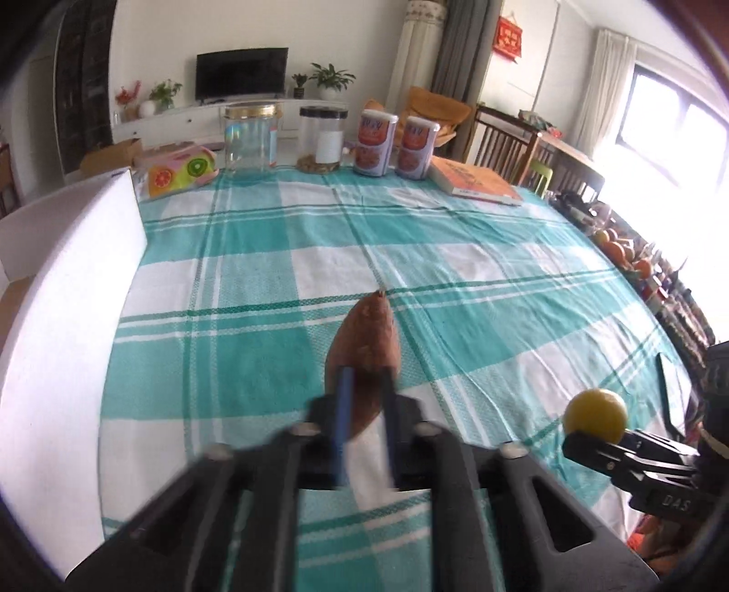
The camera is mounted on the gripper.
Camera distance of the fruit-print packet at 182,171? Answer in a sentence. The estimated depth of the fruit-print packet at 182,171 from the camera is 13.3 inches.
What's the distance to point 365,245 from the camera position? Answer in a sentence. Point 365,245 lies at roughly 12.3 inches from the camera.
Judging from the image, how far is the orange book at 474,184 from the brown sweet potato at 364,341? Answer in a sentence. A straight line from the orange book at 474,184 to the brown sweet potato at 364,341 would be 19.8 inches long.
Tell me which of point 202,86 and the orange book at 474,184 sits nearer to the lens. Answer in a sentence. In the depth comparison of point 202,86 and the orange book at 474,184, the closer one is the orange book at 474,184.
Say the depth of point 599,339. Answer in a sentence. Looking through the camera, point 599,339 is about 10.8 inches away.
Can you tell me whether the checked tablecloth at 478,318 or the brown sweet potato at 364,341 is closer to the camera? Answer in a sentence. Weighing the checked tablecloth at 478,318 against the brown sweet potato at 364,341 for camera distance, the nearer is the brown sweet potato.
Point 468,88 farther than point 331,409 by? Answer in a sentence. Along the depth axis, point 468,88 lies beyond point 331,409 by 66.3 inches.
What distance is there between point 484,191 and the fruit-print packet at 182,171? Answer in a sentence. A string stretched from point 484,191 to the fruit-print packet at 182,171 would measure 21.2 inches.
